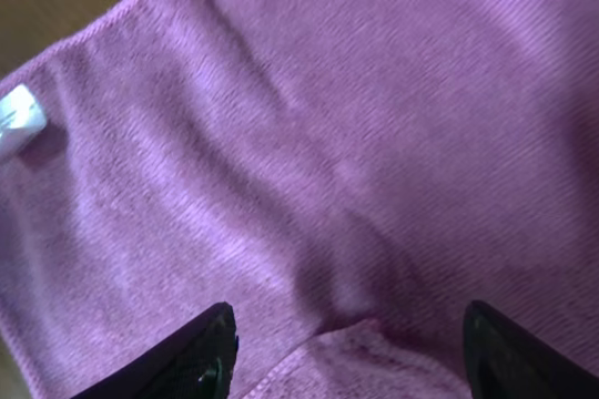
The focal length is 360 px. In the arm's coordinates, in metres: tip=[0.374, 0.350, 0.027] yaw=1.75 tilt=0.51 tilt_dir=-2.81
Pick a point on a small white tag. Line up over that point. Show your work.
Small white tag: pixel (19, 115)
Going straight down, the gripper lands at: (353, 302)
Error right in the image ≈ -0.138 m
Error up in the image ≈ 0.071 m
Image right, in the arm's axes = (cos(yaw), sin(yaw)) = (cos(1.75), sin(1.75)) = (-0.178, 0.984)
Image up, in the arm's axes = (-sin(yaw), cos(yaw)) = (-0.984, -0.178)
Move = error right × image right + error up × image up = -0.138 × (-0.178, 0.984) + 0.071 × (-0.984, -0.178) = (-0.045, -0.148) m
Goal = tip + move = (0.374, 0.350) + (-0.045, -0.148) = (0.329, 0.202) m
Length of the move = √((-0.045)² + (-0.148)²) = 0.155 m
Lined up to begin with (within 0.02 m)? 0.155 ≥ 0.02, so no
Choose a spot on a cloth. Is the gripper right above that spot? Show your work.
Cloth: pixel (332, 162)
Going straight down, the gripper lands at: (353, 302)
Error right in the image ≈ -0.008 m
Error up in the image ≈ 0.050 m
Image right, in the arm's axes = (cos(yaw), sin(yaw)) = (cos(1.75), sin(1.75)) = (-0.178, 0.984)
Image up, in the arm's axes = (-sin(yaw), cos(yaw)) = (-0.984, -0.178)
Move = error right × image right + error up × image up = -0.008 × (-0.178, 0.984) + 0.050 × (-0.984, -0.178) = (-0.048, -0.017) m
Goal = tip + move = (0.374, 0.350) + (-0.048, -0.017) = (0.326, 0.333) m
Length of the move = √((-0.048)² + (-0.017)²) = 0.051 m
Lined up (within 0.02 m)? 0.051 ≥ 0.02, so no
